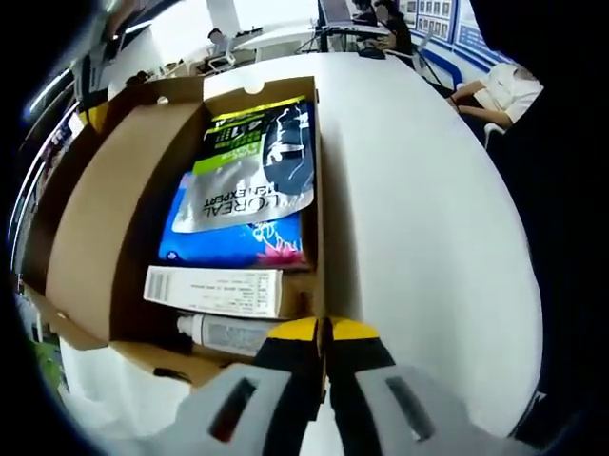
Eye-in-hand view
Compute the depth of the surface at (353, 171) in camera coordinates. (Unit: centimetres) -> Approx. 22.8 centimetres.
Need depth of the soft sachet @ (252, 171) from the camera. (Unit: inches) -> Approx. 6.1 inches.
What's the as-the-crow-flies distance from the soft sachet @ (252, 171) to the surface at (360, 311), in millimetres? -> Approx. 146 millimetres.
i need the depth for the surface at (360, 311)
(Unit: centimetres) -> Approx. 15.6 centimetres.
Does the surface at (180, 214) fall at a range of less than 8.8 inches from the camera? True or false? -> True.
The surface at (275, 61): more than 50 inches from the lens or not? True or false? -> False.
